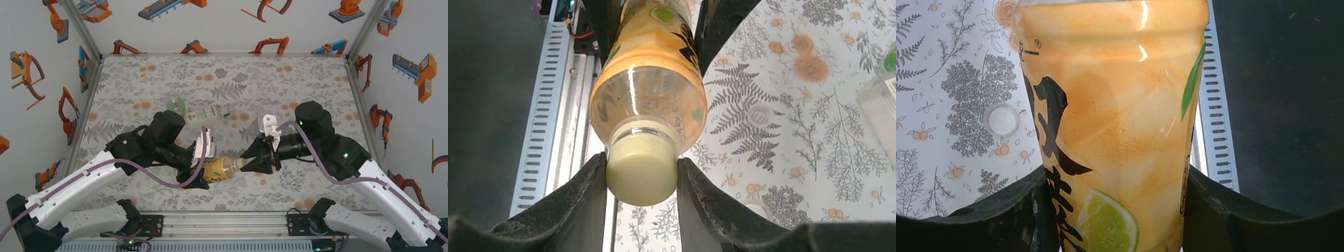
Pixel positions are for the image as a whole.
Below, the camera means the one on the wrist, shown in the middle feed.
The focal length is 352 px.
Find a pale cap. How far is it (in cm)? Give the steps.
Pixel: (642, 171)
Opposite edges: (641, 130), (641, 206)
Apparent size = 206 - 130 = 76 px
Physical size ≈ 3.1 cm
Distance from the camera = focal length · physical size / apparent size = 352 · 3.1 / 76 = 14.4 cm
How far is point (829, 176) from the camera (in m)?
0.428
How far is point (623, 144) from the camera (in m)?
0.140
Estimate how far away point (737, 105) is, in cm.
47.2
